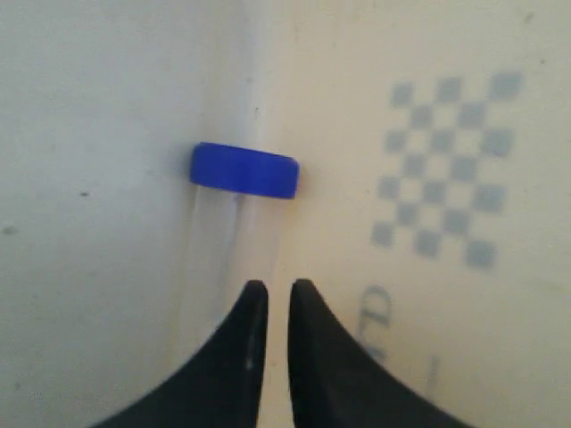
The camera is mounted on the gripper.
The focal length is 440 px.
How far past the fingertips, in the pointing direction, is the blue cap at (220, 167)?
3.3cm
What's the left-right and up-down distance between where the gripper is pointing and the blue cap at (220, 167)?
Left: 1.9cm and up: 3.1cm
